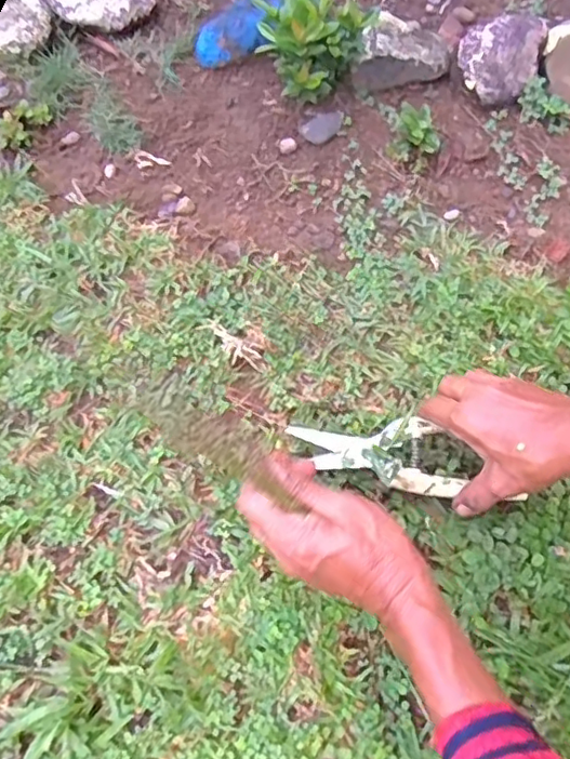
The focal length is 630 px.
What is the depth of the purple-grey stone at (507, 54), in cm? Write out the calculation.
Endpoints: (501, 14), (501, 107)
Actual span ≈ 10.7 cm
Span in pixels = 107 − 14 = 93 px
Distance from the camera = focal length × actual span ÷ span in pixels = 630 × 10.7 ÷ 93 = 72.5 cm
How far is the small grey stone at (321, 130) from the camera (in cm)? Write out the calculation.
Endpoints: (304, 141), (342, 112)
Actual span ≈ 5.3 cm
Span in pixels = √((342 − 304)² + (141 − 112)²) = 48 px
Distance from the camera = focal length × actual span ÷ span in pixels = 630 × 5.3 ÷ 48 = 69.6 cm
